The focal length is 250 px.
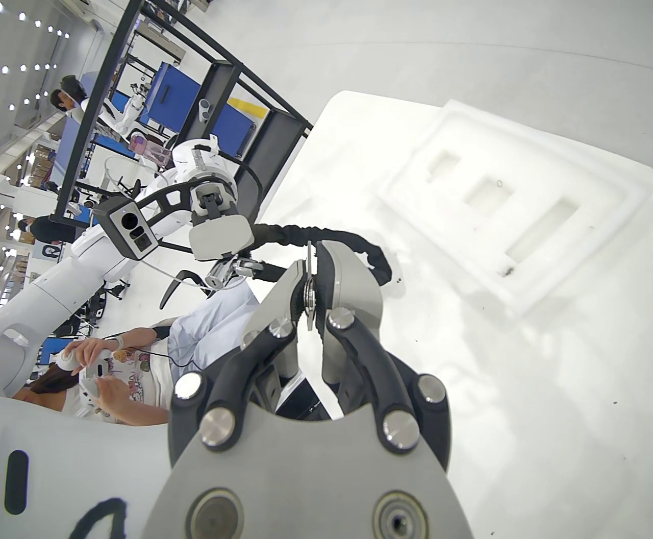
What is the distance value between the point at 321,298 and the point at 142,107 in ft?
10.543

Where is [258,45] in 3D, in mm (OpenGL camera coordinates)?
(-662, 2308, -2537)

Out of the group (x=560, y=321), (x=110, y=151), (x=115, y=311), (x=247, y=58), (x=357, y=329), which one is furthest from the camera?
(x=115, y=311)

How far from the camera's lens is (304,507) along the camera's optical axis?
4.4cm

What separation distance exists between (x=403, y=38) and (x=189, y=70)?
13.088ft

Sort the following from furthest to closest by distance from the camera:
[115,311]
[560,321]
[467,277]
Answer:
1. [115,311]
2. [467,277]
3. [560,321]

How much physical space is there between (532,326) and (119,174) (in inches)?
191.07

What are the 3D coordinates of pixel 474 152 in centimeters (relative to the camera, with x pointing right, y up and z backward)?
(24.3, 16.5, -37.0)

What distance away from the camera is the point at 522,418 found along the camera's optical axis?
0.289 m

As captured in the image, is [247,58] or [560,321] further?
[247,58]

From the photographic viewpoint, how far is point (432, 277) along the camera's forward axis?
40.4 cm

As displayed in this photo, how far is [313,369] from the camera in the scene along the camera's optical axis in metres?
0.516

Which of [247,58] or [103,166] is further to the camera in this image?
[103,166]

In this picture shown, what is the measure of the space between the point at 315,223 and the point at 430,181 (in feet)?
0.931

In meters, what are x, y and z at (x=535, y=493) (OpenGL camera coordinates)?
(0.270, -0.295, -0.259)

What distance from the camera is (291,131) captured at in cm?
111.1

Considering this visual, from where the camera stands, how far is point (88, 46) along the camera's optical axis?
3.679 m

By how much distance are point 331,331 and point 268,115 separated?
4.751 ft

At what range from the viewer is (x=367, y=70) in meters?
1.422

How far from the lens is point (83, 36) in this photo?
142.29 inches

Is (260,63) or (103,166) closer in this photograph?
(260,63)

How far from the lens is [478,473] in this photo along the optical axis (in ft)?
0.995

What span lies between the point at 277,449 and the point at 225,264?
0.193 m
